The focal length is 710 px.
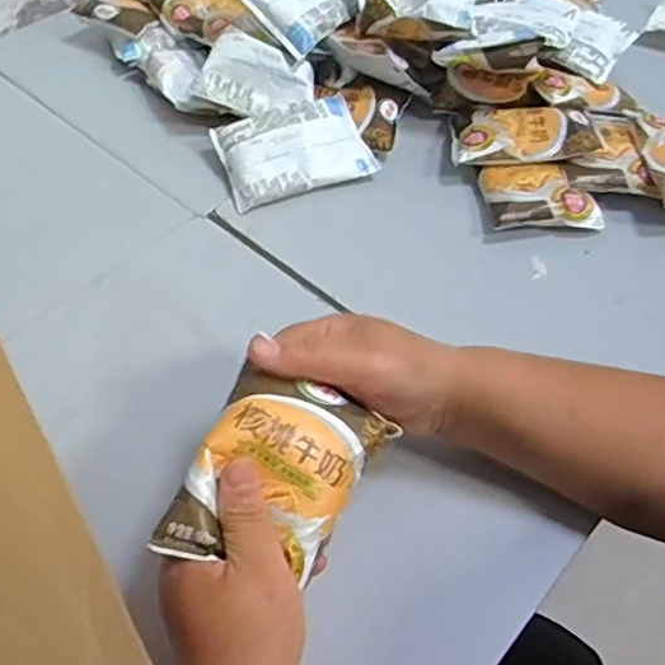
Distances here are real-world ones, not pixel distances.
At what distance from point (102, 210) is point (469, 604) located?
44.2cm

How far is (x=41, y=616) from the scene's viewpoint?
0.296 metres

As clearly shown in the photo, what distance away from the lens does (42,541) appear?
1.039 feet

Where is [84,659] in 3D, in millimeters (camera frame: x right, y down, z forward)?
(-99, 131, 289)

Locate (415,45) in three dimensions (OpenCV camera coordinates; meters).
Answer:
(0.080, -0.278, 0.679)

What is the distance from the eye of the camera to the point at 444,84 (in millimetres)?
682

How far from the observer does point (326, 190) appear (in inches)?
24.67

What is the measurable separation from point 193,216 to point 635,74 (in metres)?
1.105

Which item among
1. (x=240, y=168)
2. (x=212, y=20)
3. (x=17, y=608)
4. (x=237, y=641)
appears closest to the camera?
(x=17, y=608)

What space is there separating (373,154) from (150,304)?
24.9cm

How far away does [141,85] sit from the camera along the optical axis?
2.427 ft

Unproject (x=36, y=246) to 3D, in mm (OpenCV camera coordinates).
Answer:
(-243, -71, 587)

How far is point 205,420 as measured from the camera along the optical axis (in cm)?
50.8

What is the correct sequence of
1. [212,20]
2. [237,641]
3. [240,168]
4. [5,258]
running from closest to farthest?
[237,641], [5,258], [240,168], [212,20]

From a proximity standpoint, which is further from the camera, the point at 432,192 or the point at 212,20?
the point at 212,20

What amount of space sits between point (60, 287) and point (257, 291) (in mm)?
153

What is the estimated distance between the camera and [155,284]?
56.6 cm

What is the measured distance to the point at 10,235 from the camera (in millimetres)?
594

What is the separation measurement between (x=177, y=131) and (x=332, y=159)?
0.166m

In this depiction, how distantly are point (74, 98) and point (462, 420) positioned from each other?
55.0 cm

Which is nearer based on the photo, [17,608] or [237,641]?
[17,608]

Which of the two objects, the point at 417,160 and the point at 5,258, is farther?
the point at 417,160

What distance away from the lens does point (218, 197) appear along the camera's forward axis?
2.086 ft
